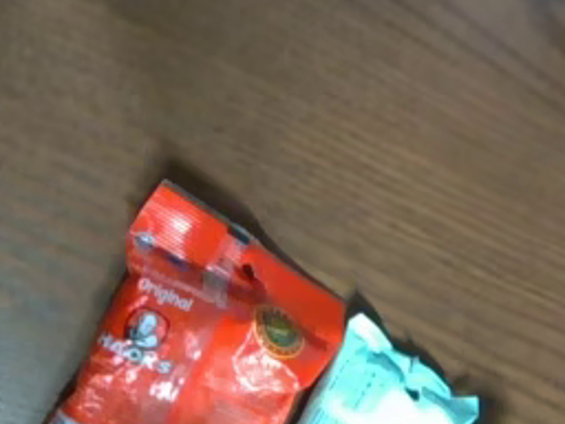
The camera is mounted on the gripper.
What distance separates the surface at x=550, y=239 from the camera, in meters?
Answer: 0.401 m
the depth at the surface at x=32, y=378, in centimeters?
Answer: 31.9 cm
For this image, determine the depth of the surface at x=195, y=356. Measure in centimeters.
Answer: 30.6 cm
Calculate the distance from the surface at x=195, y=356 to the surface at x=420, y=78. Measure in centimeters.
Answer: 18.6 cm
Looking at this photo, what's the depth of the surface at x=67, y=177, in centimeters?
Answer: 32.5 cm
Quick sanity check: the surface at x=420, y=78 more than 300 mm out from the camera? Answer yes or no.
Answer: Yes
